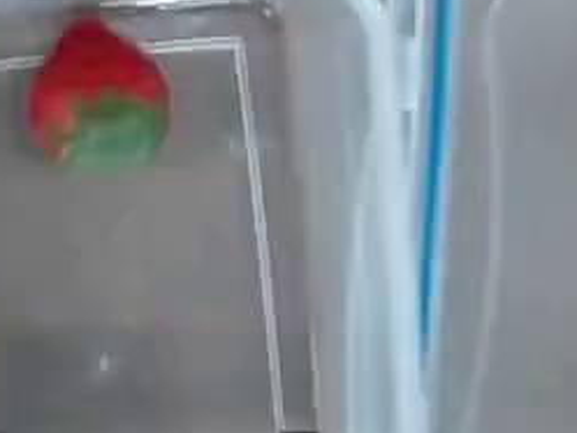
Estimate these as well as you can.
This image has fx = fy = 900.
[request] What gripper opening do I need for the strawberry? No need to be exact. Tell me briefly.
[reply] Measured across, the strawberry comes to 0.03 m.
[request] the depth at the strawberry? No need to be exact. Tell me briefly.
[reply] In this image, the depth of the strawberry is roughly 0.19 m.
